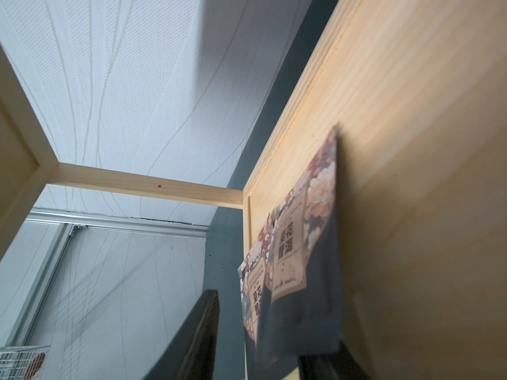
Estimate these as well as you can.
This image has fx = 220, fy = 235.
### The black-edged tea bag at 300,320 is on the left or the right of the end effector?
right

